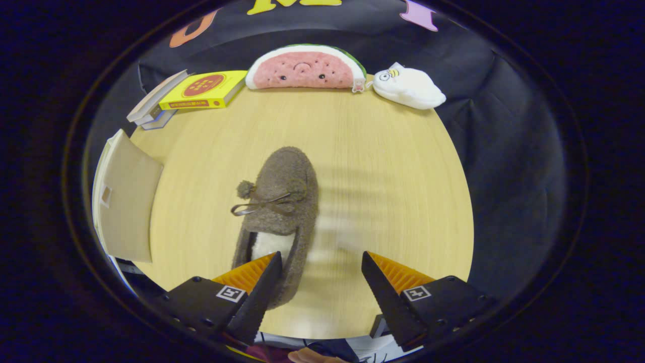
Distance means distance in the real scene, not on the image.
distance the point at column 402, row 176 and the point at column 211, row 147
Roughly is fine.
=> 0.37 meters
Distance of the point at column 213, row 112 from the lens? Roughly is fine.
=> 0.29 meters
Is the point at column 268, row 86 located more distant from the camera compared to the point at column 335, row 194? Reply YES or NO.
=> YES
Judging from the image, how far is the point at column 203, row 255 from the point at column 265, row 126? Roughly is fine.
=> 0.29 meters
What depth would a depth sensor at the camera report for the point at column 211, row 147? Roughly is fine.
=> 0.25 meters
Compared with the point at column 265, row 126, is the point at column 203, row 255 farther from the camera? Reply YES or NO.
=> NO
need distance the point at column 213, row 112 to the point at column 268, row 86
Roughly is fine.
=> 0.16 meters
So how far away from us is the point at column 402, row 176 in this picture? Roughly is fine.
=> 0.27 meters
